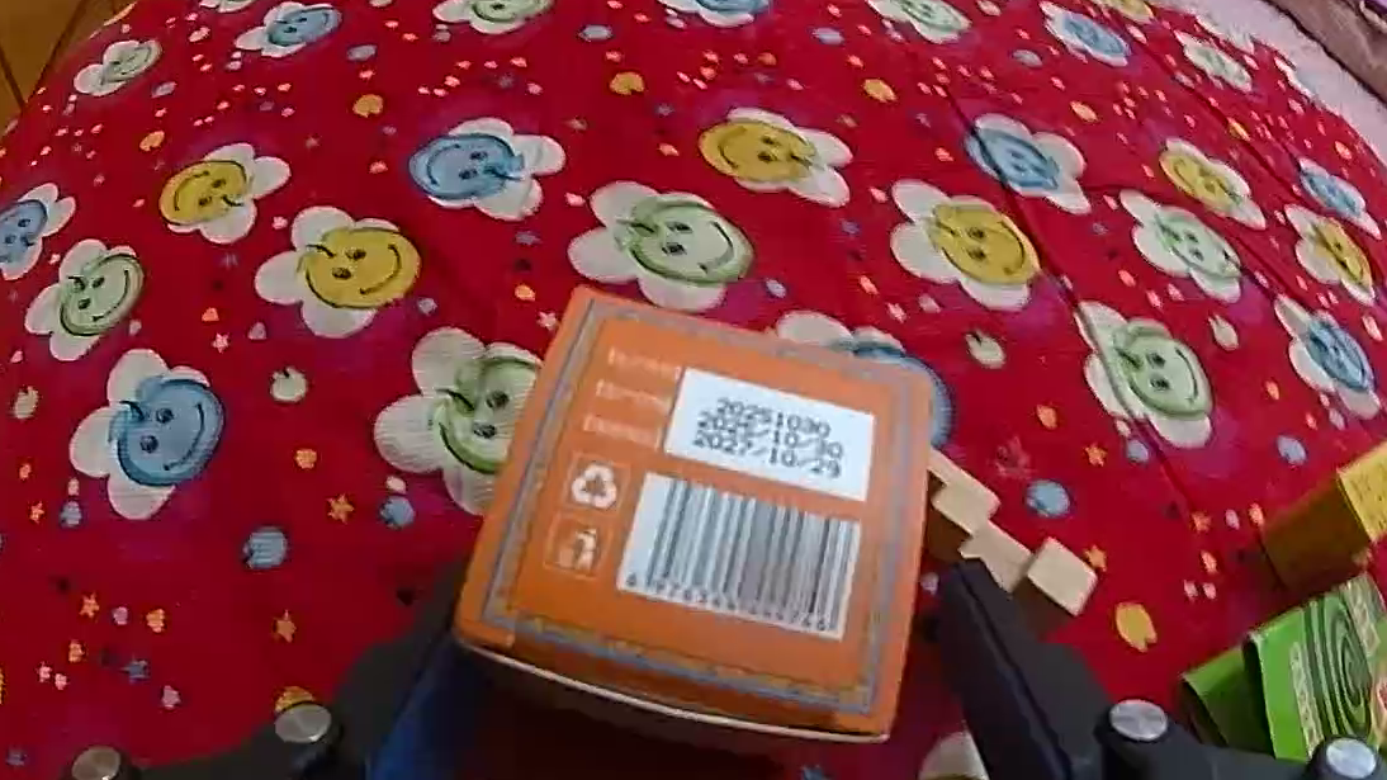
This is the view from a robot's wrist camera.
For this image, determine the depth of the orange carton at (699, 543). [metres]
0.089
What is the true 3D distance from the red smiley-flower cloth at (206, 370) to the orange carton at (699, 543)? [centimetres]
11.8
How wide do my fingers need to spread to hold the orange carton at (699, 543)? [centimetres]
5.1
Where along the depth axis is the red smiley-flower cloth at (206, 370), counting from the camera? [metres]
0.137
